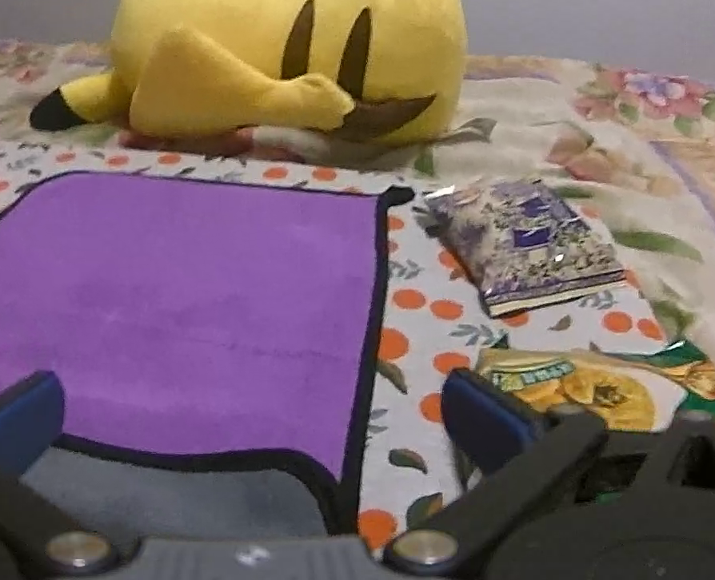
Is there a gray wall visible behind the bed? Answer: Yes, at the top.
Now find how far the purple packet seen at (533, 248) is from the yellow-green snack bag seen at (589, 384). (in centimetres) Return JSON. Answer: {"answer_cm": 14.2}
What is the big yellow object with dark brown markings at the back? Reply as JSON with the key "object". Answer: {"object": "plush toy"}
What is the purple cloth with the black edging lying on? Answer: It is lying on a white cloth printed with orange fruit and leaves.
What's the range from the camera to the purple packet seen at (533, 248) in centimetres? Return JSON. Answer: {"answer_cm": 37.5}
